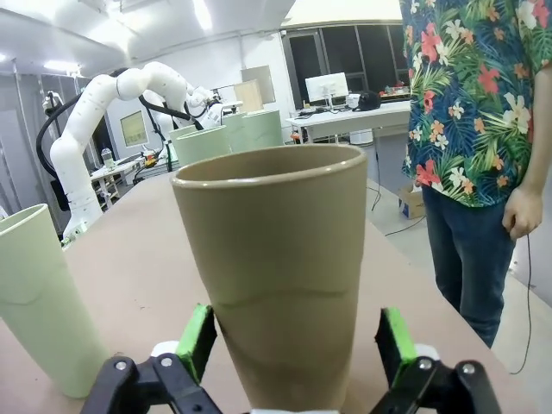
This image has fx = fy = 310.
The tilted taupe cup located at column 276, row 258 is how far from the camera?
8.8 centimeters.

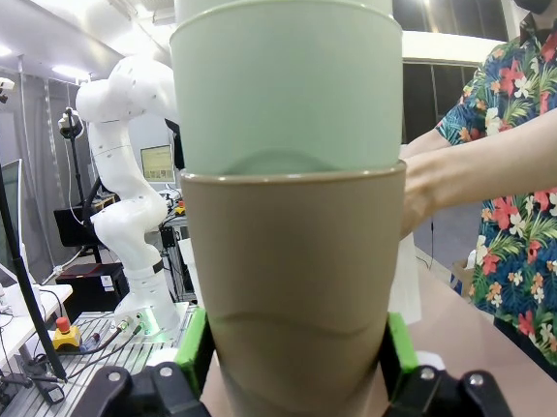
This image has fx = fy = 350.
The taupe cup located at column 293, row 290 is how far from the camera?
9.2 centimeters.

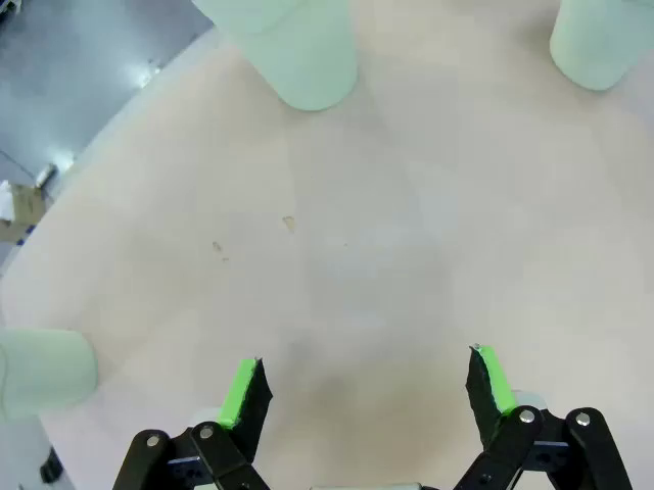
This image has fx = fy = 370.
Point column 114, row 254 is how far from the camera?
28.7 centimeters.

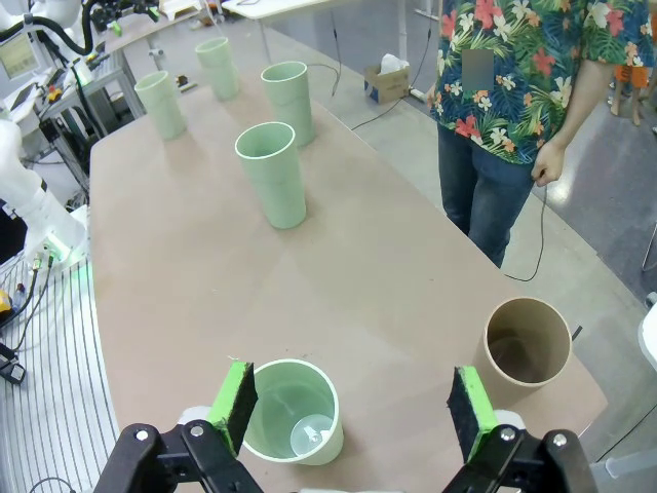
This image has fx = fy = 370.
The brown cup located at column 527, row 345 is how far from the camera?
34.8 centimeters.

